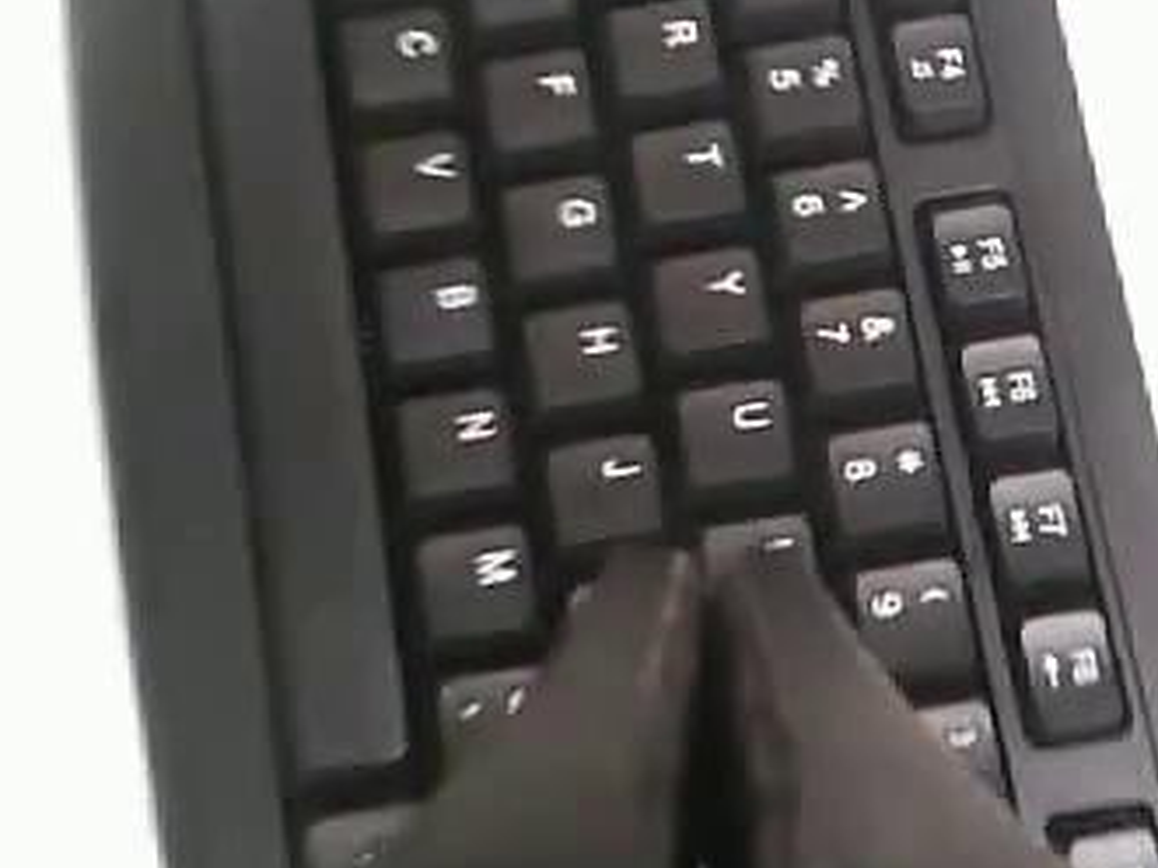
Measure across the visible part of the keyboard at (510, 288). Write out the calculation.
Real size ≈ 14.4 cm
Opposite edges: (98, 340), (1098, 215)
Size in the image = sqrt((1098 - 98)^2 + (340 - 215)^2) = 1008 px
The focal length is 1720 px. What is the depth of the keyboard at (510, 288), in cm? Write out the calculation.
Depth = focal length * real size / size in the image = 1720 * 14.4 / 1008 = 24.6 cm
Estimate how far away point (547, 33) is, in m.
0.25
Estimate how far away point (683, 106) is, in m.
0.25
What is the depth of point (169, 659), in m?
0.24
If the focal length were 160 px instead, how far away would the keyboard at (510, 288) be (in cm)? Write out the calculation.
Depth = focal length * real size / size in the image = 160 * 14.4 / 1008 = 2.3 cm
